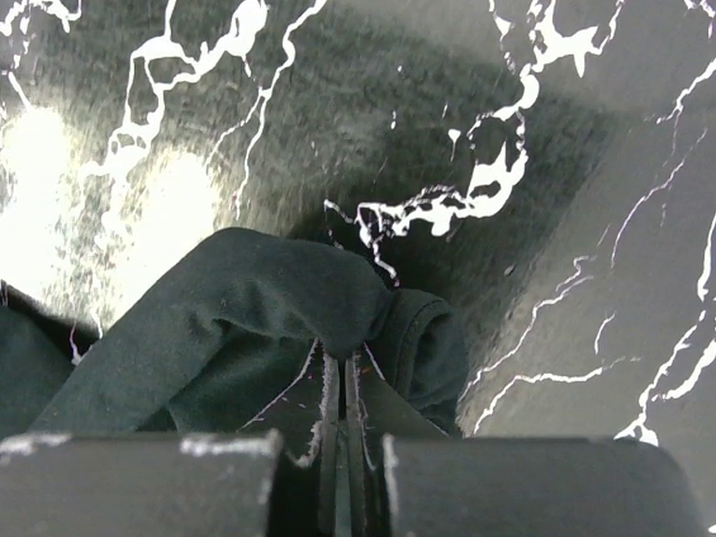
Of the pair pixel (37, 86) and the shirt at (255, 305), the one farther out is pixel (37, 86).
The picture puts pixel (469, 399) at a depth of 202 mm.
In this image, the depth of pixel (245, 238) is roughly 176 mm.
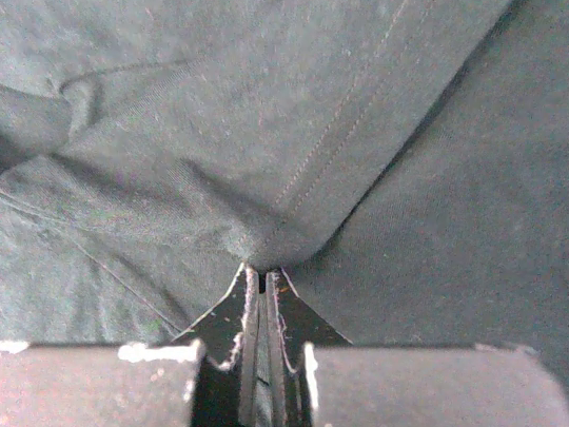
Of the pair the black cloth at (191, 119) and pixel (550, 80), the one farther out is the black cloth at (191, 119).
The picture puts pixel (354, 133) at a depth of 131 mm.
In this image, the depth of pixel (230, 189) is roughly 145 mm.
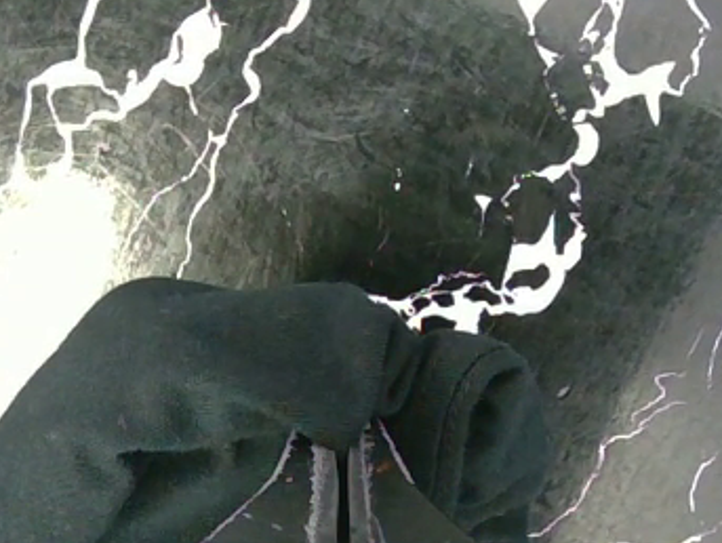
Of the pair pixel (638, 106) and pixel (308, 520), the one farther out is pixel (638, 106).
The picture puts pixel (379, 276) at a depth of 219 mm.
In this image, the depth of pixel (407, 66) is roughly 212 mm.
